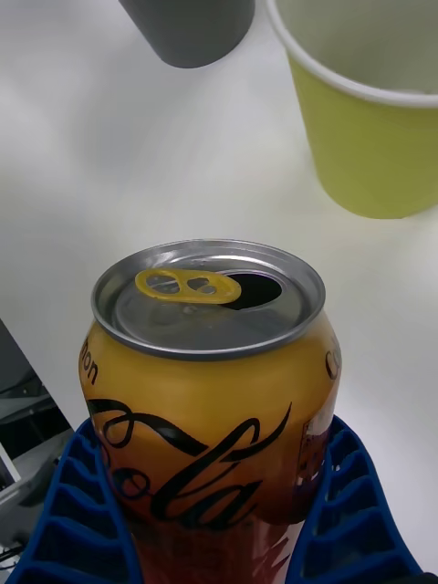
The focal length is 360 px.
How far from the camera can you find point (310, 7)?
277 mm

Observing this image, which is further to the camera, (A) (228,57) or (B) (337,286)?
(A) (228,57)

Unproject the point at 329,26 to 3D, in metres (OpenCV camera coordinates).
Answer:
(0.099, -0.233, 0.307)

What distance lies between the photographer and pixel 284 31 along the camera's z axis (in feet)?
0.66

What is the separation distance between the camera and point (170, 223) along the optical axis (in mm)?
472

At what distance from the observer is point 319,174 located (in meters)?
0.39

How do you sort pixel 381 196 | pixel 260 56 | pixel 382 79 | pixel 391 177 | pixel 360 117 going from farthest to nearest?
1. pixel 260 56
2. pixel 382 79
3. pixel 381 196
4. pixel 391 177
5. pixel 360 117

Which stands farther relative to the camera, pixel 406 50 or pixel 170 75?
pixel 170 75

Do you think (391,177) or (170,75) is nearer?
(391,177)

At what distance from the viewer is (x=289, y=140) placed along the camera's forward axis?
1.449 feet

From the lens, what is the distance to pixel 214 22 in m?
0.43

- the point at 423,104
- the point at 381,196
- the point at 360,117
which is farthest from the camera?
the point at 381,196

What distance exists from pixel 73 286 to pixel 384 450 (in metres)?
0.43

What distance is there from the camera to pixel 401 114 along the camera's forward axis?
18.9 cm

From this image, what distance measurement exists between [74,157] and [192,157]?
0.19 metres

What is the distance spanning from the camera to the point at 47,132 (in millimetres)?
562

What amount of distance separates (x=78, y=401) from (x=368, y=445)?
1.133 feet

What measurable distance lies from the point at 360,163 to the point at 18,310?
479mm

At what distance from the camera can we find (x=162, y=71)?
516 mm

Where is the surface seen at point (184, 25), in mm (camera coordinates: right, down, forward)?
(-36, -319, 419)

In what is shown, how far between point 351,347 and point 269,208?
187 mm

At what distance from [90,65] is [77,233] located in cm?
28.1

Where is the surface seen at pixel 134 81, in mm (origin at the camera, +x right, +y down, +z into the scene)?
(-120, -318, 530)
